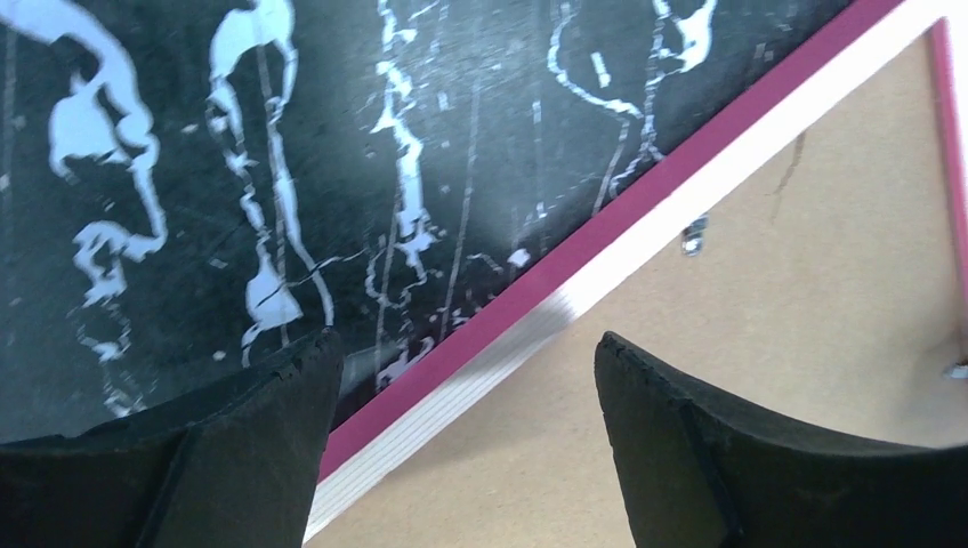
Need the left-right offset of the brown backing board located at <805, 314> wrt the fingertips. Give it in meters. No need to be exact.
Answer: 0.14 meters right
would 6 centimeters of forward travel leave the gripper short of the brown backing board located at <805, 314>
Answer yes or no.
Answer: no
